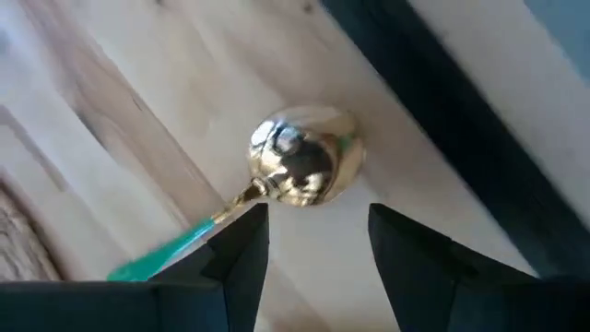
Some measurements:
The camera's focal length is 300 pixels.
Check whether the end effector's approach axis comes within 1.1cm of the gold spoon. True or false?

False

